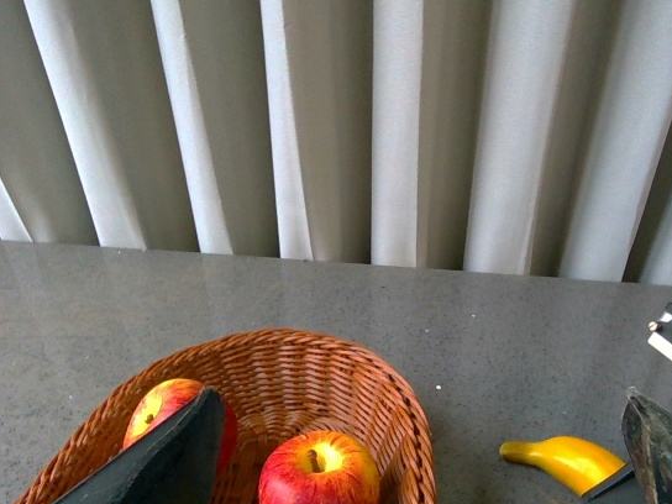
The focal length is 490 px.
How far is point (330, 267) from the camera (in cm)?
69.7
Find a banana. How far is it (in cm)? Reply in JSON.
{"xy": [576, 462], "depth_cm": 36.6}
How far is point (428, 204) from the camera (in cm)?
64.6
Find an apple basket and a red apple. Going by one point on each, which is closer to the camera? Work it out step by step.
Apple basket: pixel (290, 382), depth ~ 43.0 cm
Red apple: pixel (320, 478), depth ~ 28.0 cm
Depths: 28.0 < 43.0
Closer to the camera: red apple
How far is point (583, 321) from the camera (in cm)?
58.4
